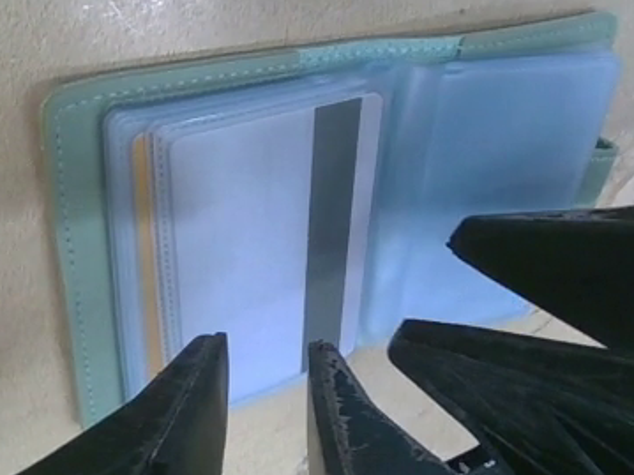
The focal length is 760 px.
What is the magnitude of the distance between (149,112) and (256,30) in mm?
30

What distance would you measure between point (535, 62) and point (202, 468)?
0.148m

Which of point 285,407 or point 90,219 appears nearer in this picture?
point 90,219

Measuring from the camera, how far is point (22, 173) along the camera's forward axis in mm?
157

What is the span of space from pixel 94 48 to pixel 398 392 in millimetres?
176

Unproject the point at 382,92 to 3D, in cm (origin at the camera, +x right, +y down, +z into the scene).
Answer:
(1.6, -3.5, 18.5)

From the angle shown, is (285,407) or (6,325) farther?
(285,407)

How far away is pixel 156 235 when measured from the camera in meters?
0.178

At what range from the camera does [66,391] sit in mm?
198

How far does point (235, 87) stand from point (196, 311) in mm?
60

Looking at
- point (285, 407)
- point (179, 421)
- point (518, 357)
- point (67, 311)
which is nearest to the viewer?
point (179, 421)

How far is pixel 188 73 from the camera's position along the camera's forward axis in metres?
0.163

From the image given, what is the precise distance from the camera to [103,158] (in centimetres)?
16.4

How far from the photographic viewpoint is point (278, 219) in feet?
0.626

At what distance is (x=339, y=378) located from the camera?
0.118m

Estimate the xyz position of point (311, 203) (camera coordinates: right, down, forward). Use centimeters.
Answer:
(-0.1, -0.9, 19.3)

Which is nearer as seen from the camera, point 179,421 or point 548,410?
point 179,421

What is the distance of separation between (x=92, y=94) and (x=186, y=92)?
0.067 ft

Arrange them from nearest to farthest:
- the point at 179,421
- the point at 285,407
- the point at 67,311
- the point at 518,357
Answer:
1. the point at 179,421
2. the point at 518,357
3. the point at 67,311
4. the point at 285,407

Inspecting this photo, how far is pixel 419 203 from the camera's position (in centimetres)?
21.1

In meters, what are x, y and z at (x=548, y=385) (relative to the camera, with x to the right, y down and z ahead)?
(0.048, 0.031, 0.158)

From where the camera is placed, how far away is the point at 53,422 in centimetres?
20.2
